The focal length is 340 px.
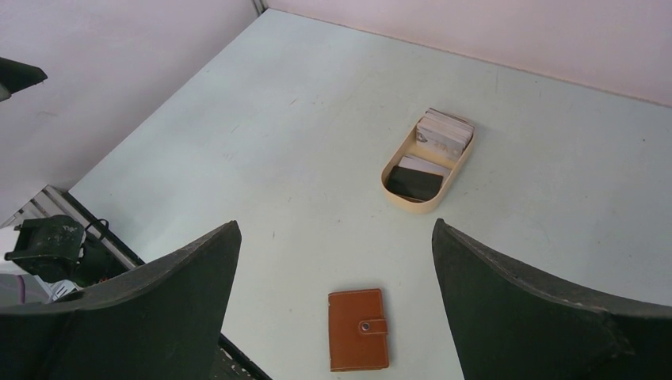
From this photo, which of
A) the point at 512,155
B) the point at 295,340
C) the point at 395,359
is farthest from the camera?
the point at 512,155

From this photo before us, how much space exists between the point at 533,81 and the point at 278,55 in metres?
0.58

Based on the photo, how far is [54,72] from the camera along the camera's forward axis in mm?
696

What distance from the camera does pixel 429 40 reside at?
75.9 cm

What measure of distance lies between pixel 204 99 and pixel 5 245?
47.5 centimetres

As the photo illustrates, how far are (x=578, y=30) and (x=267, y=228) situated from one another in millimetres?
633

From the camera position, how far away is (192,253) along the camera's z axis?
0.10 metres

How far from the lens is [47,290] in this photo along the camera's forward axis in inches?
24.78

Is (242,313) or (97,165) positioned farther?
(97,165)

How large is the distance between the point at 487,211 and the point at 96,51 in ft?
2.82

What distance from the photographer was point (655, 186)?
506 millimetres

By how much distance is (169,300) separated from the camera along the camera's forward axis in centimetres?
8.6

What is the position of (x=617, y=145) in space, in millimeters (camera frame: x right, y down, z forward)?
(456, -74, 553)

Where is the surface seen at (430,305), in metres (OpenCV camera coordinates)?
(0.129, 0.163, 0.479)

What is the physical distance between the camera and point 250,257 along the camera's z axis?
576 mm

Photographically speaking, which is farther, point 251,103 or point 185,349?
point 251,103

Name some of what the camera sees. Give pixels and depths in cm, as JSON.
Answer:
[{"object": "black card", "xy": [414, 184], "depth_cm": 56.7}]

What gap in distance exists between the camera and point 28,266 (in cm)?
49.6
